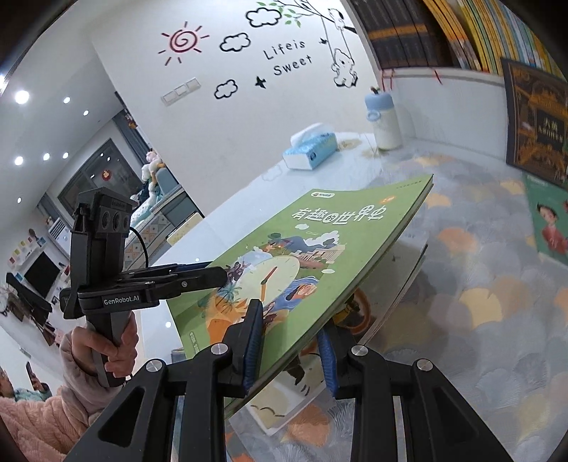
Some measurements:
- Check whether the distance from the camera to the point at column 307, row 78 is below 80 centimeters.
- No
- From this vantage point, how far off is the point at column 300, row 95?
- Maybe 141.2 centimeters.
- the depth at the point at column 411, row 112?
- Maybe 38.7 centimeters.
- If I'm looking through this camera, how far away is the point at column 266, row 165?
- About 151.5 centimeters from the camera.
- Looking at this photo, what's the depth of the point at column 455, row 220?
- 22.9 centimeters.
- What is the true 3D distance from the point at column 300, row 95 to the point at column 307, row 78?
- 19.3 centimeters
